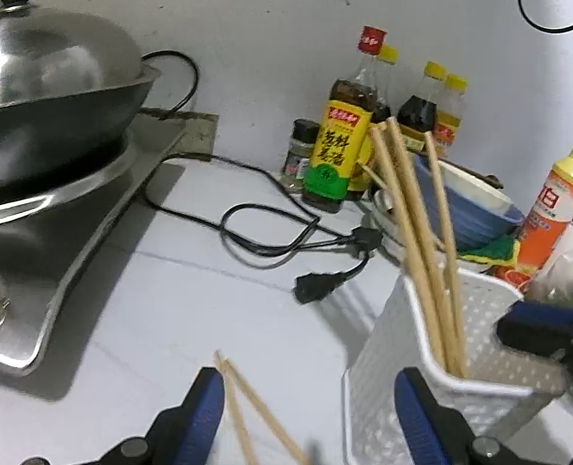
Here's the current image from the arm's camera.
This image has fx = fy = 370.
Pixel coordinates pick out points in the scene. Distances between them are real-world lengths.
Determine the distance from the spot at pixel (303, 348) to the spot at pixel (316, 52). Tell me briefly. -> ~438 mm
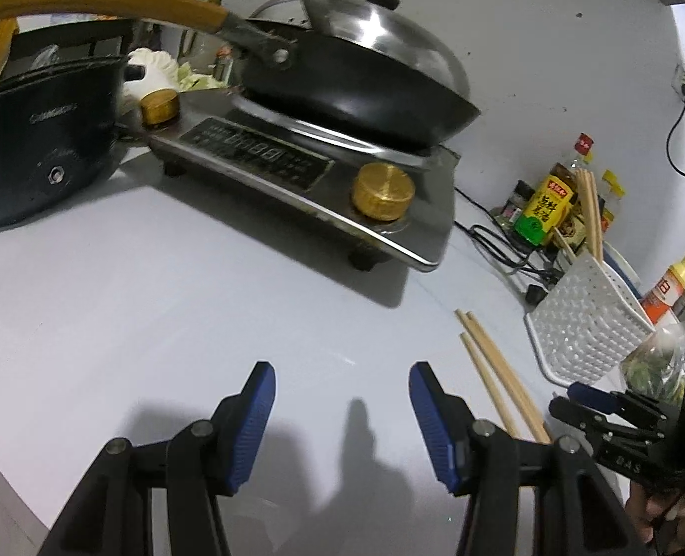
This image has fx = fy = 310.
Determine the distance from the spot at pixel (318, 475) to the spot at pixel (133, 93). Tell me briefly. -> ~467 mm
